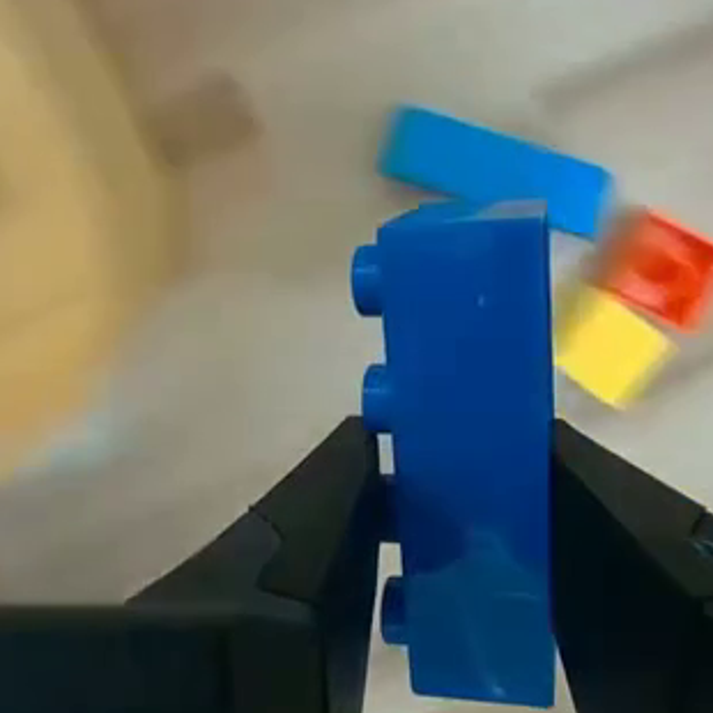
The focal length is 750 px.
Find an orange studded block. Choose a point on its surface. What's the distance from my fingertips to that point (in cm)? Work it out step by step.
Where the fingertips would meet: pixel (457, 448), depth ≈ 11.0 cm
Orange studded block: pixel (665, 267), depth ≈ 25.6 cm
Forward = object depth - fingertip depth = 25.6 - 11.0 = 14.6 cm
Right of the fingertips ≈ 8.5 cm
Down from the fingertips ≈ -3.6 cm
Total distance = sqrt(forward^2 + right^2 + down^2) = sqrt(14.6^2 + 8.5^2 + (-3.6)^2) = 17.3 cm
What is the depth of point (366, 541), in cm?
8.1
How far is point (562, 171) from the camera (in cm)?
25.4
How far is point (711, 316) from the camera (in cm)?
28.0
